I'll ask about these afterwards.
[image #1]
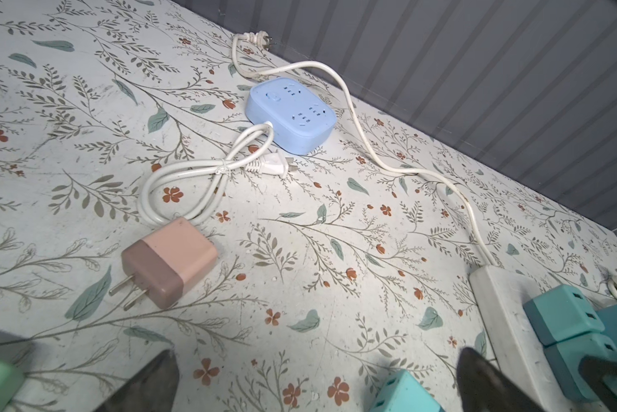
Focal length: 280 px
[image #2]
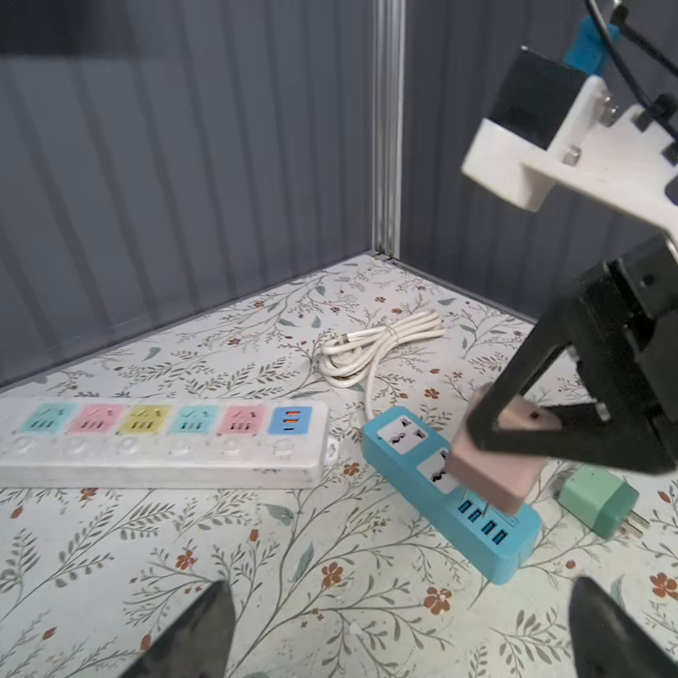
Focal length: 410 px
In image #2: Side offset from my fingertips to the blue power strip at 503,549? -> right 71 mm
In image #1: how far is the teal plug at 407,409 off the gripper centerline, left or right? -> right 62 mm
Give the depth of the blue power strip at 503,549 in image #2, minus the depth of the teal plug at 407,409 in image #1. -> 89 mm
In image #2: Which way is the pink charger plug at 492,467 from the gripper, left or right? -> right
